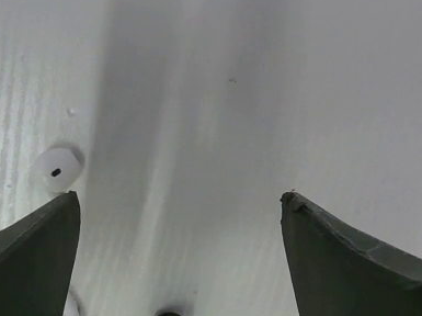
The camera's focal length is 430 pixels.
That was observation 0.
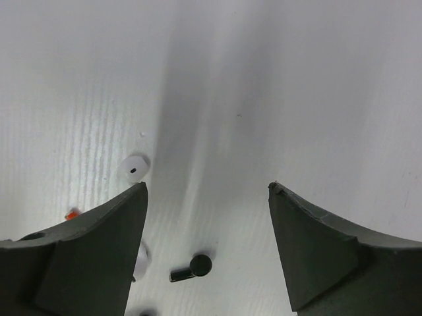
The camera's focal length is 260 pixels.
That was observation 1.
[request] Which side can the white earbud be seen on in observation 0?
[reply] left
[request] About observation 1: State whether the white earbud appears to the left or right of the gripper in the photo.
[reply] left
